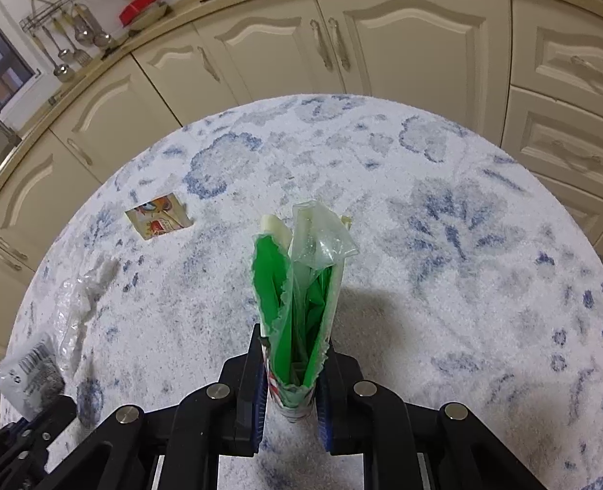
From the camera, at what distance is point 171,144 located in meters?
0.29

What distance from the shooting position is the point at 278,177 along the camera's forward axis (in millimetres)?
207

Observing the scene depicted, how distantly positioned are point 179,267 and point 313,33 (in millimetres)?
653

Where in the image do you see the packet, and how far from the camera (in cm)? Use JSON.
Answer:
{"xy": [158, 223], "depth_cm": 20.9}

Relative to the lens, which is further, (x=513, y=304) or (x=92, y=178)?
(x=92, y=178)

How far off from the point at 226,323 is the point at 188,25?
91.7cm

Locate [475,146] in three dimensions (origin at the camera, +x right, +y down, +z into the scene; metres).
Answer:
(0.116, -0.066, 0.168)

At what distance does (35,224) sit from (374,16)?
1.20 meters

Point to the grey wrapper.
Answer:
[29,374]

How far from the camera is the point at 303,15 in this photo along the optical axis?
1.778ft

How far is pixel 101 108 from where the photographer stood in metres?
0.86

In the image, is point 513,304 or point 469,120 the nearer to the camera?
point 513,304

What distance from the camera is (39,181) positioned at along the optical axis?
735 millimetres

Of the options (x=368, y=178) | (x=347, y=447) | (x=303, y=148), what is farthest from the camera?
(x=303, y=148)

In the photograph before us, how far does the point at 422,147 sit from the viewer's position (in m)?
0.18

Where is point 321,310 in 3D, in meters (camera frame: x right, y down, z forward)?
(0.005, 0.016, 0.073)

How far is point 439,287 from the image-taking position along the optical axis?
132 mm

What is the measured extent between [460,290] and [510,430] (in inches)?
2.81

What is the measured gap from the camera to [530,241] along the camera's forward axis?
0.13m
